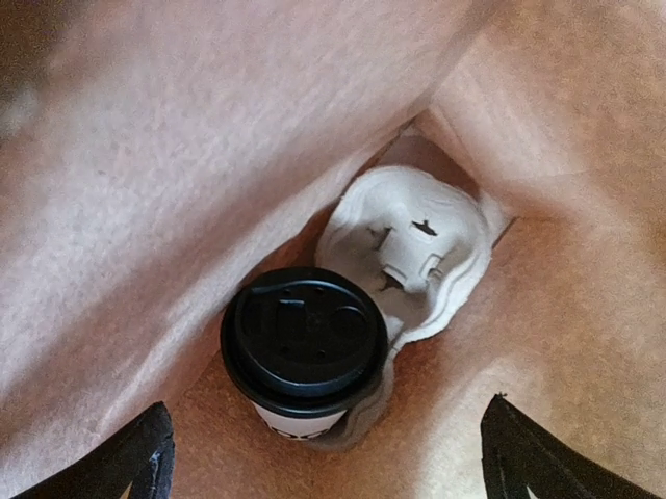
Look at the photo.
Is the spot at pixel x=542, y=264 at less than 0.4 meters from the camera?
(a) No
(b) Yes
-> (b) Yes
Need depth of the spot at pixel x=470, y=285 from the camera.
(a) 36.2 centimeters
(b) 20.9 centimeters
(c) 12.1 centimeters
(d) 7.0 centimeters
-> (b) 20.9 centimeters
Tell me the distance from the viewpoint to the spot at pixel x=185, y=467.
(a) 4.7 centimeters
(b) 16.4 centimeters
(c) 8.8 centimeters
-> (b) 16.4 centimeters
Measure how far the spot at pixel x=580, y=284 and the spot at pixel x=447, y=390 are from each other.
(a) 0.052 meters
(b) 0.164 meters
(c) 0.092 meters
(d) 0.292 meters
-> (c) 0.092 meters
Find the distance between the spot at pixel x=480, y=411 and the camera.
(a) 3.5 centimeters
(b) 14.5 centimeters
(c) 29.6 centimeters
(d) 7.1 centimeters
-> (b) 14.5 centimeters
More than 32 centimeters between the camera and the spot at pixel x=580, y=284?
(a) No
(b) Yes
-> (a) No
